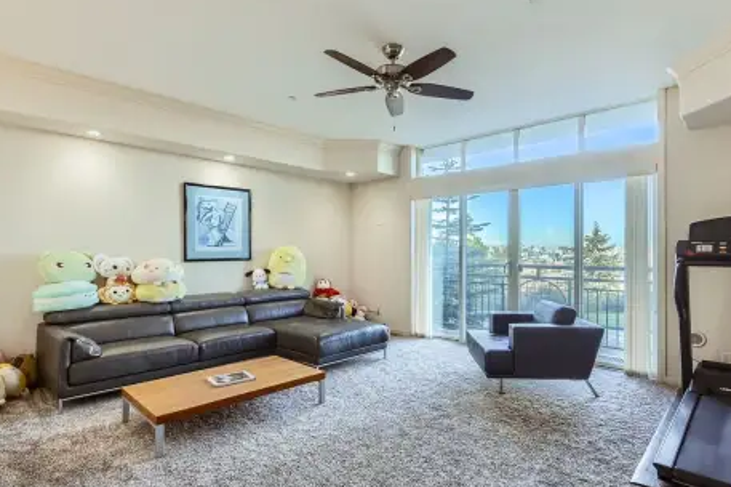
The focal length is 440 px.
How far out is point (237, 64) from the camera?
368 cm

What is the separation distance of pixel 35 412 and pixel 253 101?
3250 mm

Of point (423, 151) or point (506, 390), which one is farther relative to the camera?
point (423, 151)

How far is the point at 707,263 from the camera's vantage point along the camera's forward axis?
3311 mm

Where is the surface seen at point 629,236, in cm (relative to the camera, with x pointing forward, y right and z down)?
(432, 266, -7)

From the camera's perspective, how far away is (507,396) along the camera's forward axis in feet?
12.2

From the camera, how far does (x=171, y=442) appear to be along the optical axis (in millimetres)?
2906

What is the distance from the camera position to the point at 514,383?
13.4 feet

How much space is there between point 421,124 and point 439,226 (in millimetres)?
1628

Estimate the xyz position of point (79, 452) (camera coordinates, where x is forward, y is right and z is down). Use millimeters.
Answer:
(2758, -1756, 1288)

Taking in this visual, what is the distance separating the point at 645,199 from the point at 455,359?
2594mm

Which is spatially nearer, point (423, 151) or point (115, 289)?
point (115, 289)

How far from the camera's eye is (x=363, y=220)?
22.9 feet

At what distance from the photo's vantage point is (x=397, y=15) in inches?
113

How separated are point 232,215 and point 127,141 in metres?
1.43

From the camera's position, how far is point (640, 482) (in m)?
2.30

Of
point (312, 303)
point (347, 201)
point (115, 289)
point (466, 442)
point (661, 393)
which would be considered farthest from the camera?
point (347, 201)

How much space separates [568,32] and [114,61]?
347cm

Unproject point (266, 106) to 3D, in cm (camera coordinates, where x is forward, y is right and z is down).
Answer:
(469, -102, -142)

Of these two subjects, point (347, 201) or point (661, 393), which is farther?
point (347, 201)

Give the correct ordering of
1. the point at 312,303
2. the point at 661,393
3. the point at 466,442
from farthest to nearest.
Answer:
1. the point at 312,303
2. the point at 661,393
3. the point at 466,442

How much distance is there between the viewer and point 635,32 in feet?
9.83

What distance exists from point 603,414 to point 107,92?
5.11m
